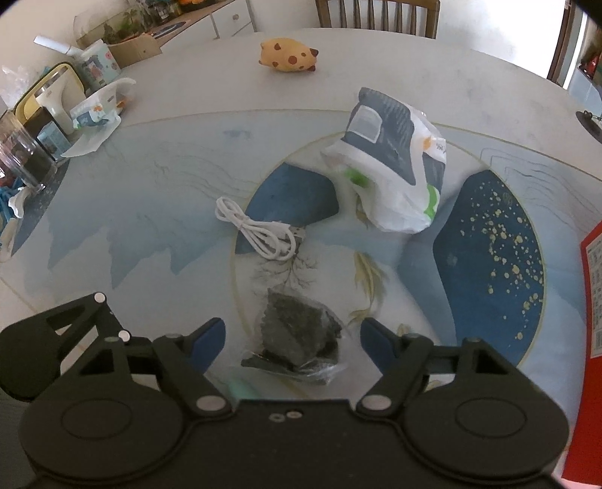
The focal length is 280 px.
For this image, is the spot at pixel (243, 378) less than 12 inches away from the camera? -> Yes.
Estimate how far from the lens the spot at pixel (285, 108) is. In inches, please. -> 10.9 inches.
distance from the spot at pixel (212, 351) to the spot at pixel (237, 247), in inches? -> 4.0 inches.
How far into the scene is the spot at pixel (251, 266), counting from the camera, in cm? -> 19.7 centimetres.
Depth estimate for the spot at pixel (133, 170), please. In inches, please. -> 10.9 inches.
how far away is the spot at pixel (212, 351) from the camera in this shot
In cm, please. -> 11.6 centimetres.
